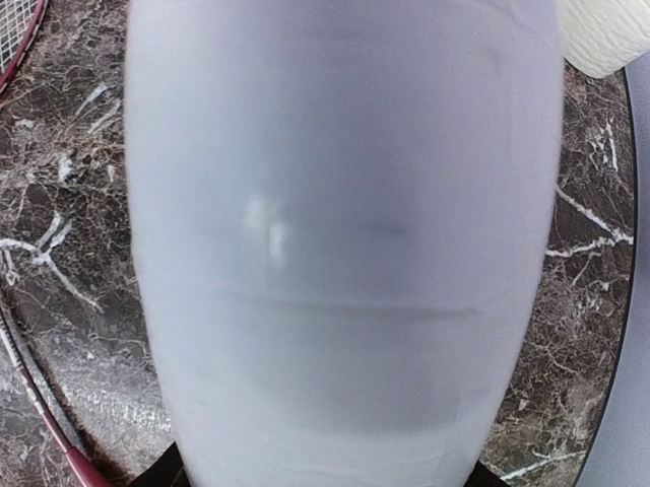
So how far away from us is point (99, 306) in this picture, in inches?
~6.0 inches
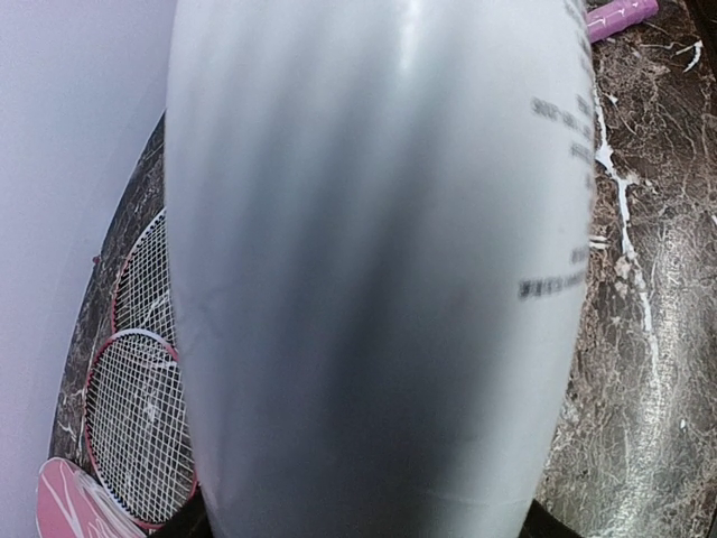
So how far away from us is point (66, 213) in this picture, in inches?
~17.9 inches
